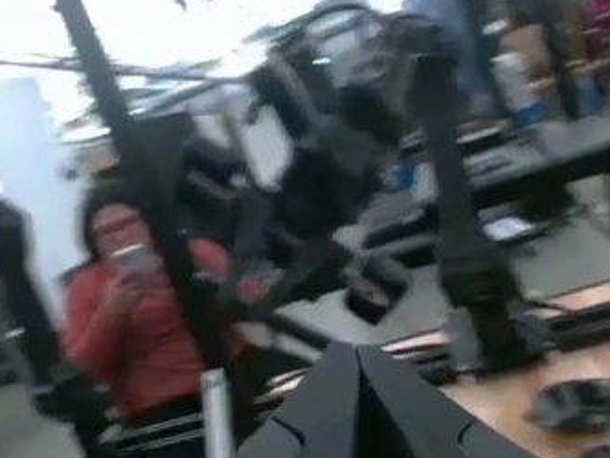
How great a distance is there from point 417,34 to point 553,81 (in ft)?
3.553

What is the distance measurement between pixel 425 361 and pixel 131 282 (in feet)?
2.413

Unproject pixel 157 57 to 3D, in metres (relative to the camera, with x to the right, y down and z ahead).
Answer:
(-0.980, -1.126, 4.063)

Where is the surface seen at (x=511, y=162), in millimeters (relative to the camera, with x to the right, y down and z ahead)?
(452, -143, 1333)

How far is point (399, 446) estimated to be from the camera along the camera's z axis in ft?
0.239

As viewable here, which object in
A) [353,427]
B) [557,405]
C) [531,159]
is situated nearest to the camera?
[353,427]

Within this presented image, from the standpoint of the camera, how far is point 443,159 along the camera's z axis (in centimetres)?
71.6

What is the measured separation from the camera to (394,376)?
0.091 metres

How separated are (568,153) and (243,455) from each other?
1322 millimetres

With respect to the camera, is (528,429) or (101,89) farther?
(101,89)

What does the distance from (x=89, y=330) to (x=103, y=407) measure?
480 millimetres

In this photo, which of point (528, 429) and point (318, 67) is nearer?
point (318, 67)

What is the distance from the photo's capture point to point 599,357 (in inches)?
26.46

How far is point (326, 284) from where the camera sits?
0.446m

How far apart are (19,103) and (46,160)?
371 mm

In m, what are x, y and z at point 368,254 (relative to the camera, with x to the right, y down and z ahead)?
(0.046, 0.019, 0.442)

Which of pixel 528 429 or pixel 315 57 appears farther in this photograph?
pixel 528 429

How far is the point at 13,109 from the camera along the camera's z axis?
372.0cm

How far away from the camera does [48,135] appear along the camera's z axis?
3832mm

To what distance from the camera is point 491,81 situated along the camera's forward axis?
52.12 inches

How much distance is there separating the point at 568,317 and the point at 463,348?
0.135 metres

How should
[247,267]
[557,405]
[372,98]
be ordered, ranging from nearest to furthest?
1. [247,267]
2. [372,98]
3. [557,405]

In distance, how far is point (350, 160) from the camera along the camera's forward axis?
0.438m
